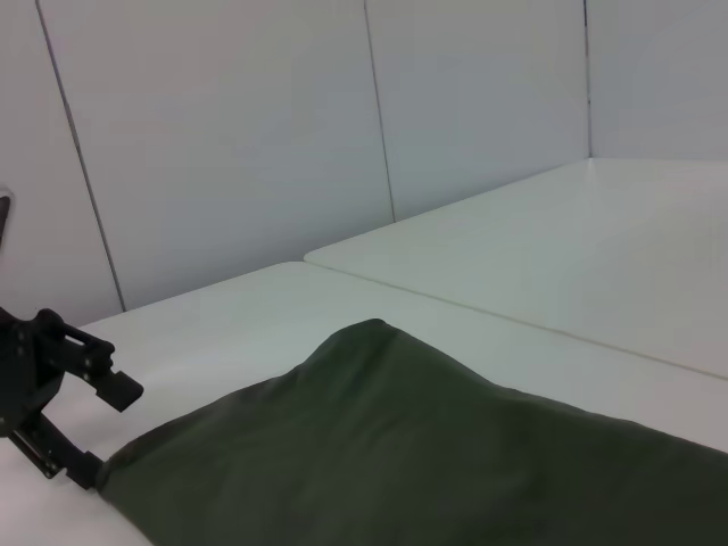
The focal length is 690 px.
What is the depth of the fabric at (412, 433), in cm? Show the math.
Physical size ~ 31.2 cm
Opposite edges: (149, 433), (660, 433)
Size in pixels = 660 - 149 = 511 px
Distance from the camera = focal length * physical size / size in pixels = 690 * 31.2 / 511 = 42.1 cm
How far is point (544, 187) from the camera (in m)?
1.052
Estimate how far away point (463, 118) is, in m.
1.034
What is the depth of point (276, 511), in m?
0.366
